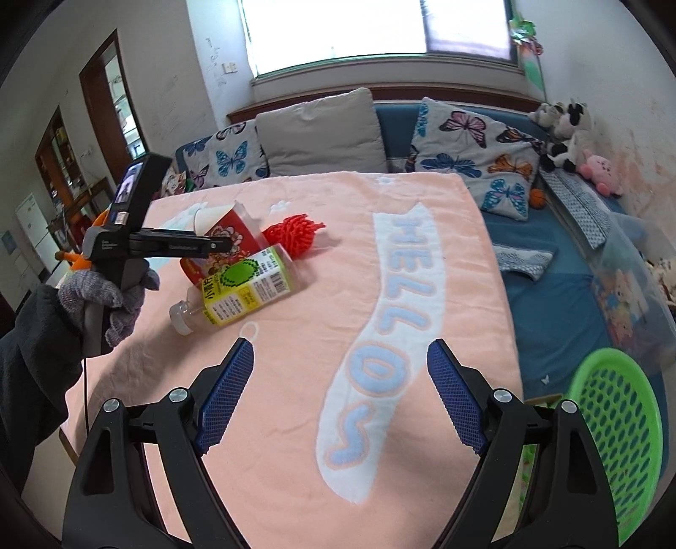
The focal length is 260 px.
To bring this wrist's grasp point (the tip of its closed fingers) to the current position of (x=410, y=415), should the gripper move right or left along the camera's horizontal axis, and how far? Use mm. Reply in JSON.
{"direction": "right", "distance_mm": 56}

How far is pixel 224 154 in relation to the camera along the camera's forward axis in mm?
1200

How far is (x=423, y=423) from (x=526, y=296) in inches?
23.30

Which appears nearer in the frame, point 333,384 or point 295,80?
point 333,384

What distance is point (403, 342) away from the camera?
240mm

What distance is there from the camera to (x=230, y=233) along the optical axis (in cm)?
30.9

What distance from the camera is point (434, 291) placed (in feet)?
0.910

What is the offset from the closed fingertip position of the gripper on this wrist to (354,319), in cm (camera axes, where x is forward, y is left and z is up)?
(14.0, -1.4, -1.3)

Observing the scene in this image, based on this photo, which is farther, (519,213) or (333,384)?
(519,213)

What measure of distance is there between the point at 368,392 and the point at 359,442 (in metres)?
0.047

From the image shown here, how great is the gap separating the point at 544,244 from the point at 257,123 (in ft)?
4.539

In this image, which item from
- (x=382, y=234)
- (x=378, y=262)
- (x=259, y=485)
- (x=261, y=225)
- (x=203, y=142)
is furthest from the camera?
(x=203, y=142)

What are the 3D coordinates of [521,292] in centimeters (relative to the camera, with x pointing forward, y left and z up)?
(58.5, -49.6, -5.5)

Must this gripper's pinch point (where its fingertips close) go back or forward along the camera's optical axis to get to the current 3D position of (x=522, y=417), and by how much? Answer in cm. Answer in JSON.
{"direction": "back", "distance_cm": 7.0}

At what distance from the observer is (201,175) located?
4.155 feet

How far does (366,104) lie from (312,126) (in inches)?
10.31

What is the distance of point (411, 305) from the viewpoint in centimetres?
27.0

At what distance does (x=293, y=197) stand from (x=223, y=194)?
22.6 centimetres

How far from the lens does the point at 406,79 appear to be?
1.398 metres

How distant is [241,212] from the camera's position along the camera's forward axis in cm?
32.2

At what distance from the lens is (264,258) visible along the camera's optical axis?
0.961 ft

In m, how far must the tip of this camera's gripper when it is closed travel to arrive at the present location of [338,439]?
0.113

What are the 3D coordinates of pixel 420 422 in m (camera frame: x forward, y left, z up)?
(0.180, -0.065, -0.123)

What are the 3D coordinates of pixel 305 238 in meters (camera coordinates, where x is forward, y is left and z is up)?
(0.330, 0.044, 0.043)

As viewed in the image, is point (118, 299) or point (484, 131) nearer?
point (118, 299)

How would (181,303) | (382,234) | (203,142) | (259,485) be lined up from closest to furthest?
(259,485) → (181,303) → (382,234) → (203,142)

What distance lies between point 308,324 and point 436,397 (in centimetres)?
14.9
